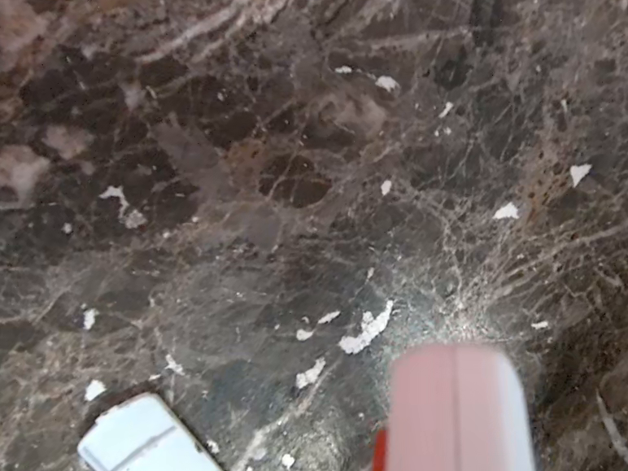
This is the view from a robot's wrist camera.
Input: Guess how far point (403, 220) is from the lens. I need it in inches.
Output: 6.7
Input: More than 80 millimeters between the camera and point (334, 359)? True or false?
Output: true
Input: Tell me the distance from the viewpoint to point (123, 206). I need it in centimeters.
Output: 16.9
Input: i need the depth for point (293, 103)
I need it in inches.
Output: 6.5
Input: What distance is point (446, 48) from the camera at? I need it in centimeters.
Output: 16.3
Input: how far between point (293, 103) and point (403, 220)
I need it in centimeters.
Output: 4.6
